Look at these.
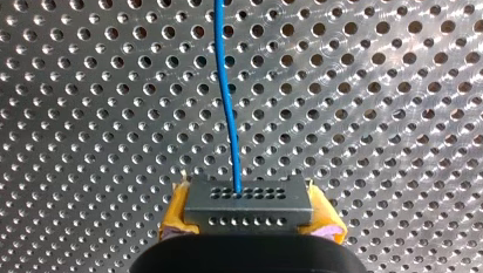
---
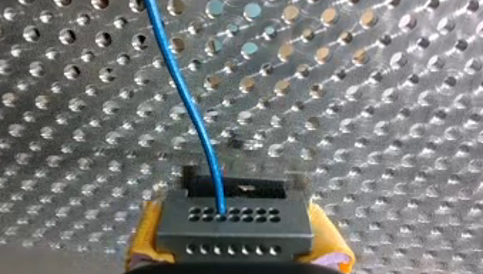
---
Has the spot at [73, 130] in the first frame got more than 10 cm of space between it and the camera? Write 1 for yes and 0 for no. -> 1
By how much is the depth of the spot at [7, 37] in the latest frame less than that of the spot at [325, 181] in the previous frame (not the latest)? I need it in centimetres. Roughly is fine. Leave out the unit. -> 5
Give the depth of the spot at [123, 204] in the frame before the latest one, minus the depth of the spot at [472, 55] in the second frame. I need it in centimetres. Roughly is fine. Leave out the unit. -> 8
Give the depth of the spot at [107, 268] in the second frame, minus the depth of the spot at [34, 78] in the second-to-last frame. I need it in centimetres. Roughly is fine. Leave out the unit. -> 4
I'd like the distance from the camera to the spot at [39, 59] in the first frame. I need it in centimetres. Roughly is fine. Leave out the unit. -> 26
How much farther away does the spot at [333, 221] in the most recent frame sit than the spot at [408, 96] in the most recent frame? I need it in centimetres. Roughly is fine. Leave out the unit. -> 4
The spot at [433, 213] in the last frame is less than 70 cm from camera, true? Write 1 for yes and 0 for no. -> 1
